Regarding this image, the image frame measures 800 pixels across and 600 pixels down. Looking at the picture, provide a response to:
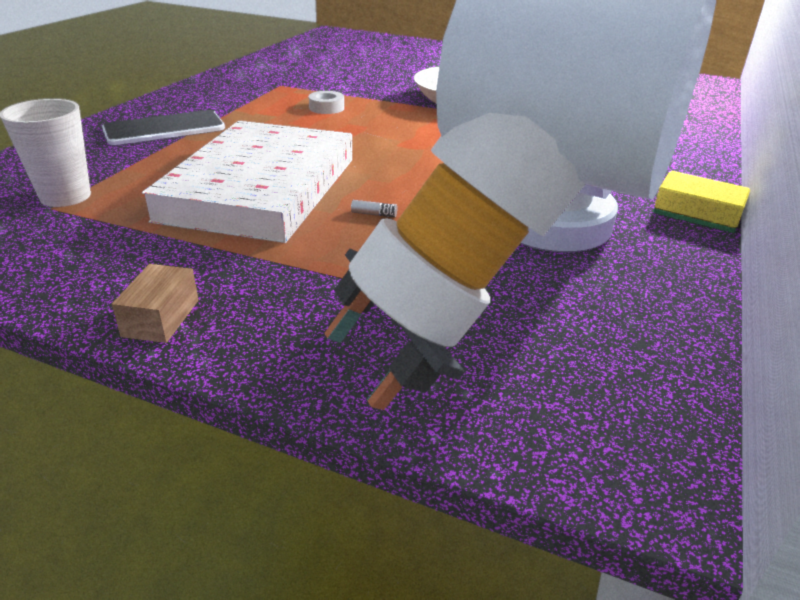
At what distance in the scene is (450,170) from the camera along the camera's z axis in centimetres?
32.5

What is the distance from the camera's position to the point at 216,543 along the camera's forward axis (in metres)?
1.389

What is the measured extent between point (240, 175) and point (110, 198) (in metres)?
0.158

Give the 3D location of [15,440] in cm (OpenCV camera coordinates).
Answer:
(-96.2, 35.2, 161.3)

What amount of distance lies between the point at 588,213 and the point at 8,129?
60.3 centimetres

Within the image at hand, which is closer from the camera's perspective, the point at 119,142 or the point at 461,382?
the point at 461,382

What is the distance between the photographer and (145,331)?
1.716ft

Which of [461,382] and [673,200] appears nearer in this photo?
[461,382]

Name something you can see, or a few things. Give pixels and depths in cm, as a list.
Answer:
- block (155,303): 51.4 cm
- battery (374,208): 71.0 cm

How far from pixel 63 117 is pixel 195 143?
225 mm

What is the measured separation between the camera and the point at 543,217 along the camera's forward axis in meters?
0.319

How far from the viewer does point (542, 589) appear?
1321mm

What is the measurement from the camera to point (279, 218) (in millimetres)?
651

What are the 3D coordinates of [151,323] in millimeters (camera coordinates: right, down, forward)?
(-199, 19, 517)

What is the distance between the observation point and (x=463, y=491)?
16.23 inches

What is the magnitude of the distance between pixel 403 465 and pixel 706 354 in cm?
27.9

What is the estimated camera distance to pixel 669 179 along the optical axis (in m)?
0.741
